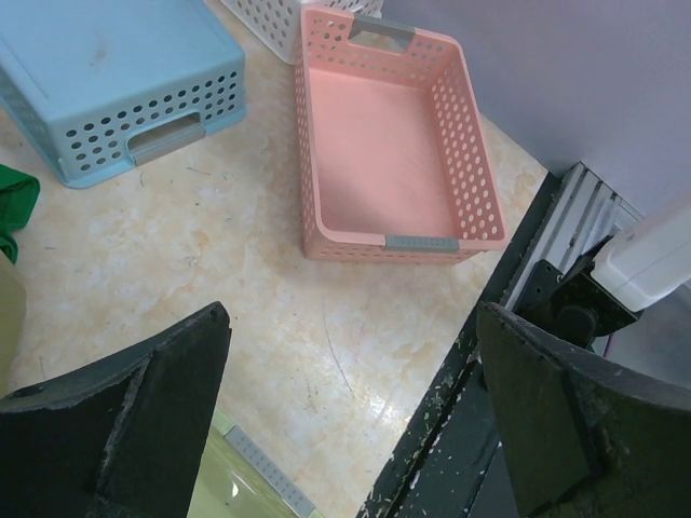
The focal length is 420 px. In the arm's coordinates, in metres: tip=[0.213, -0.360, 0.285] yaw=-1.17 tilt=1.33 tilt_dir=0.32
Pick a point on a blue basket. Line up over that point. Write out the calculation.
Blue basket: pixel (111, 83)
Where the gripper would land: (266, 404)
Gap right in the image ~ -0.165 m
Gap up in the image ~ 0.239 m
Image right, in the arm's axes = (cos(yaw), sin(yaw)) = (cos(-1.17), sin(-1.17)) = (0.390, -0.921)
Image up, in the arm's axes = (-sin(yaw), cos(yaw)) = (0.921, 0.390)
Move = gap right * image right + gap up * image up = -0.165 * (0.390, -0.921) + 0.239 * (0.921, 0.390) = (0.156, 0.245) m
Goal = tip + move = (0.213, -0.360) + (0.156, 0.245) = (0.369, -0.115) m
Distance to move = sqrt(0.156**2 + 0.245**2) = 0.290 m
Already lined up (within 0.02 m)? 0.290 >= 0.02, so no
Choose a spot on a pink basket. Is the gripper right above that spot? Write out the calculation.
Pink basket: pixel (400, 189)
Where the gripper would land: (266, 404)
Gap right in the image ~ 0.139 m
Gap up in the image ~ 0.259 m
Image right, in the arm's axes = (cos(yaw), sin(yaw)) = (cos(-1.17), sin(-1.17)) = (0.390, -0.921)
Image up, in the arm's axes = (-sin(yaw), cos(yaw)) = (0.921, 0.390)
Move = gap right * image right + gap up * image up = 0.139 * (0.390, -0.921) + 0.259 * (0.921, 0.390) = (0.293, -0.027) m
Goal = tip + move = (0.213, -0.360) + (0.293, -0.027) = (0.506, -0.387) m
Distance to move = sqrt(0.293**2 + (-0.027)**2) = 0.294 m
Lined up (within 0.02 m)? 0.294 >= 0.02, so no
